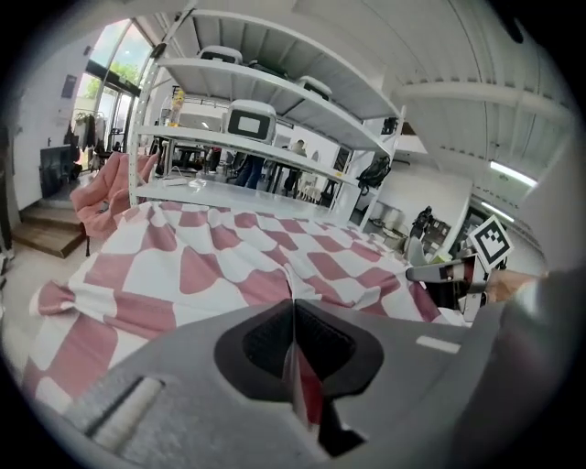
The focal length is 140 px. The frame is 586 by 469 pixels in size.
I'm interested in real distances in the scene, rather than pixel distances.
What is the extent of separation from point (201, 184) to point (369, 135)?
146.8 centimetres

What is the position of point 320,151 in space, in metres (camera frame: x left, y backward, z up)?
(-0.928, -3.990, 2.582)

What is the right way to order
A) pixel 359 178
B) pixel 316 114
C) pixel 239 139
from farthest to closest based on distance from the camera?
1. pixel 359 178
2. pixel 316 114
3. pixel 239 139

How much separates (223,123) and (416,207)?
5.420m

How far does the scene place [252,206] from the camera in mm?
894

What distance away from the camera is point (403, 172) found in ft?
12.817

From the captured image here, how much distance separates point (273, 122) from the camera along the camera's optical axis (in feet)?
2.311

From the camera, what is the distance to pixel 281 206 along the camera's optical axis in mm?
1117

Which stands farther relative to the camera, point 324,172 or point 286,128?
point 286,128

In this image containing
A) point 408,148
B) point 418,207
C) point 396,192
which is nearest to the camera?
point 408,148

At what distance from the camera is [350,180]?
1064mm

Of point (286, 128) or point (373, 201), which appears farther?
point (286, 128)

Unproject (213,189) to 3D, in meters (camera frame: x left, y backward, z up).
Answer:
(0.623, -0.994, 0.347)

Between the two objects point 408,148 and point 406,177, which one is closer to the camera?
point 408,148

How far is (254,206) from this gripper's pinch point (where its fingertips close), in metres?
0.867

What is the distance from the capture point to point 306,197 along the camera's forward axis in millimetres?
4191

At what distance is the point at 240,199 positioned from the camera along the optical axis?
95.7cm

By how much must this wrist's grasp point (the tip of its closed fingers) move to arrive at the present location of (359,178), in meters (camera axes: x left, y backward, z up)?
(-0.648, -1.105, 0.582)

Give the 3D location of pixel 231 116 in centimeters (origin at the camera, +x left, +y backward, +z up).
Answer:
(34.9, -61.9, 66.7)

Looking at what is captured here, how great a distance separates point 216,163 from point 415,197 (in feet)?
22.619

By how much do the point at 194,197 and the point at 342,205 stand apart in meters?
1.681

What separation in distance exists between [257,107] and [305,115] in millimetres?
572

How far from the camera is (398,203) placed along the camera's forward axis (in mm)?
4145

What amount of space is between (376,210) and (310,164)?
16.001ft

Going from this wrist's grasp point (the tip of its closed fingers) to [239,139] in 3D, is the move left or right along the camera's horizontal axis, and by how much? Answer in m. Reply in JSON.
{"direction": "left", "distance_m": 0.303}

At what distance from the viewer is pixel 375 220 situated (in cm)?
451.8
